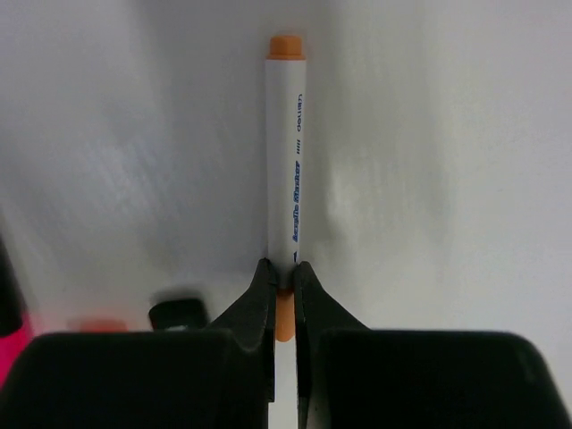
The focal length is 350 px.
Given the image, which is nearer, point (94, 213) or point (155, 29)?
point (155, 29)

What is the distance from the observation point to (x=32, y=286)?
0.477 feet

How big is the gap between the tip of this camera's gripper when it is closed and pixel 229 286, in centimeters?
2.6

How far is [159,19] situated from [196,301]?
0.354 feet

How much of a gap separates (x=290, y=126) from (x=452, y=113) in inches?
2.42

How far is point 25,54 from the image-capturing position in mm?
110

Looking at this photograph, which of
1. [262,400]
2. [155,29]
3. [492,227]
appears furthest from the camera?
[492,227]

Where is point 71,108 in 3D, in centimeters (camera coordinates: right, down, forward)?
(-7.5, -3.7, 11.8)

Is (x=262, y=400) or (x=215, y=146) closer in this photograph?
(x=262, y=400)

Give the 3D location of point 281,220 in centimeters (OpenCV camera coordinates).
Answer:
(-0.4, 0.1, 13.1)

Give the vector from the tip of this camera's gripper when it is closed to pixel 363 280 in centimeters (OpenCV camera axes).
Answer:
(3.4, 0.6, 0.9)

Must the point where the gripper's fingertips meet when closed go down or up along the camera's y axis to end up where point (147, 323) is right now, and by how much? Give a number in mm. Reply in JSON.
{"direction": "down", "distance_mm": 26}

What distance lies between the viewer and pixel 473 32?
4.64 inches

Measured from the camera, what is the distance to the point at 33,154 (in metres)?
0.12

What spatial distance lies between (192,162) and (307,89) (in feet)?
0.16

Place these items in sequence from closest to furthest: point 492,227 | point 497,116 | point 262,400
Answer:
point 262,400 < point 497,116 < point 492,227

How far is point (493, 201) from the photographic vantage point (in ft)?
0.48

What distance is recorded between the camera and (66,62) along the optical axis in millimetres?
112

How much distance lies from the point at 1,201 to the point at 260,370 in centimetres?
12.1

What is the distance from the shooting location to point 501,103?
12.9cm

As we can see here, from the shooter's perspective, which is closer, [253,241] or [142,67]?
[142,67]

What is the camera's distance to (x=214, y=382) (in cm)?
4.0

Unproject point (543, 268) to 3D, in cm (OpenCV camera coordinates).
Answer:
(11.8, 2.3, 16.3)

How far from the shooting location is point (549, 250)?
15.9cm

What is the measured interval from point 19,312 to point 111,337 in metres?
0.15

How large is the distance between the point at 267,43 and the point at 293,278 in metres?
0.09

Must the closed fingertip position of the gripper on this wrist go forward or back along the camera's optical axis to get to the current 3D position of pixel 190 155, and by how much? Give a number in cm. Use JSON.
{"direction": "back", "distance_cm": 2.1}
